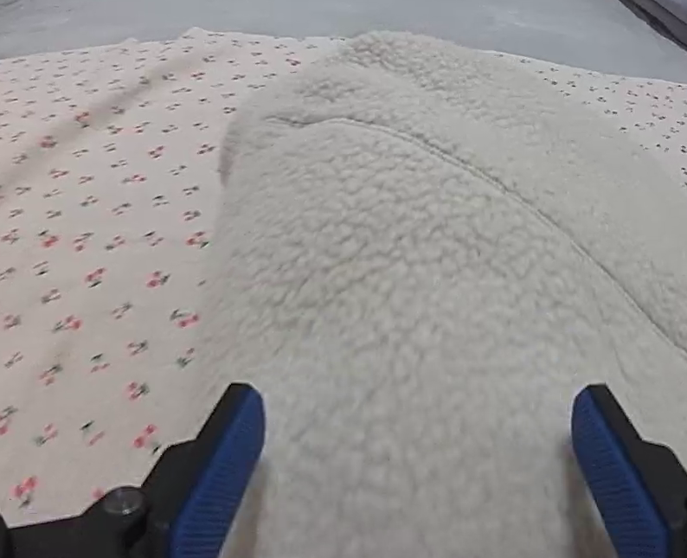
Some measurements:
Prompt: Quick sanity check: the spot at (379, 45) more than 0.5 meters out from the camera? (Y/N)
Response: N.

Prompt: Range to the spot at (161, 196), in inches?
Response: 14.8 inches.

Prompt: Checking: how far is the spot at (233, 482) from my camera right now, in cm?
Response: 9.7 centimeters.

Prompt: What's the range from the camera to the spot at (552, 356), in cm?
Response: 13.3 centimeters.

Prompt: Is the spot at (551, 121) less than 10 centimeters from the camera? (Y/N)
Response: N.

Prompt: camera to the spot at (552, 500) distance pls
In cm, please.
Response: 10.6 centimeters.

